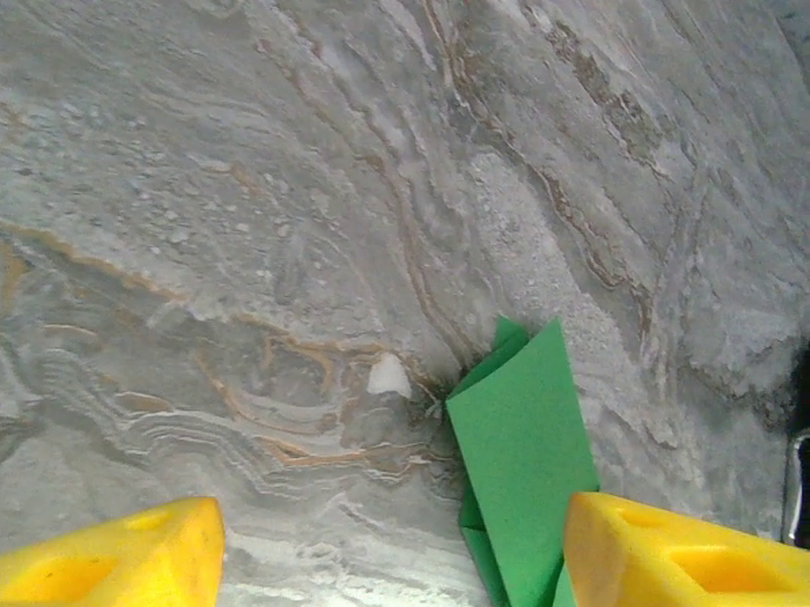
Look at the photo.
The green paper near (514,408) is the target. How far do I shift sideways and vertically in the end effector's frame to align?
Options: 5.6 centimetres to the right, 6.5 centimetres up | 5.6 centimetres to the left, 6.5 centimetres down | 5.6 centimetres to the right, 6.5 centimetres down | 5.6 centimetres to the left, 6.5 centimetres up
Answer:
5.6 centimetres to the right, 6.5 centimetres down
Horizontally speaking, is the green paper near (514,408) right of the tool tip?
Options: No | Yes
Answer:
Yes
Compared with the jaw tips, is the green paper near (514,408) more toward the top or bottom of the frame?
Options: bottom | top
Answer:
top
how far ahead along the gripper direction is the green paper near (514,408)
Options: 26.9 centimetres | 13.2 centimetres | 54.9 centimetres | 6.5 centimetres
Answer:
13.2 centimetres
